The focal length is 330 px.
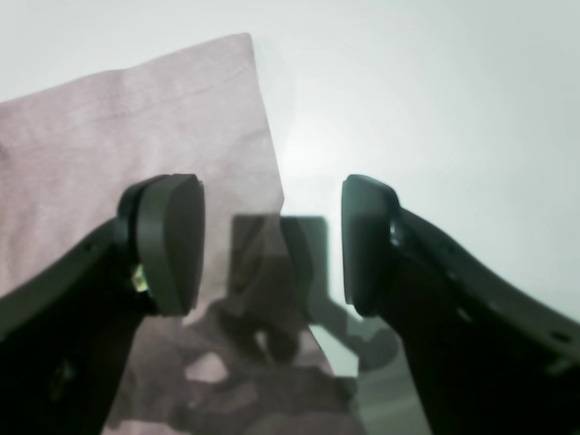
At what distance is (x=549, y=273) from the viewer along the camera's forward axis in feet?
0.39

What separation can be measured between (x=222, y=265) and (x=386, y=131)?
0.08m

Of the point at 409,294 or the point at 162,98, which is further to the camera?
the point at 162,98

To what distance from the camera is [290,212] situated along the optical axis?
4.71 inches

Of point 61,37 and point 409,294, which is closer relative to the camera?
point 409,294

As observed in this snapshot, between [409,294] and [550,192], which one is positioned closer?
[409,294]

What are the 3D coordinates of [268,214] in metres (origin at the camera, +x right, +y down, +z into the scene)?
(-0.008, -0.001, 0.119)

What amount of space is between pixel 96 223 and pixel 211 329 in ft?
0.19

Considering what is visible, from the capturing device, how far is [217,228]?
120 mm

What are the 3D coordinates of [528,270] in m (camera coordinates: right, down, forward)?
(0.086, 0.019, 0.119)

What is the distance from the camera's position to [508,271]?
0.389 ft

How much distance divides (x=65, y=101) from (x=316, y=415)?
0.15 m

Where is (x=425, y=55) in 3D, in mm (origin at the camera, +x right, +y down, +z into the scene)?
(47, -56, 115)

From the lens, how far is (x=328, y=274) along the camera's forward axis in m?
0.12

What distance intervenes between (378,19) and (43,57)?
0.397ft

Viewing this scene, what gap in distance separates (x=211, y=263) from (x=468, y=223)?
0.09 m

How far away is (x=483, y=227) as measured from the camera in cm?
11.8

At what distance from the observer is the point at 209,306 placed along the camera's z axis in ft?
0.40

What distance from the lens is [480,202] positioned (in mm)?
118

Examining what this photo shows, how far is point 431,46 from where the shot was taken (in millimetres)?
115
